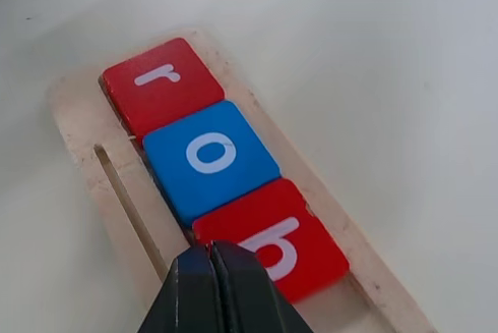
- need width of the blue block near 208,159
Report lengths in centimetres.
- 3.2 centimetres, roughly.
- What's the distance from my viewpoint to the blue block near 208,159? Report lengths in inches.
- Roughly 4.6 inches.
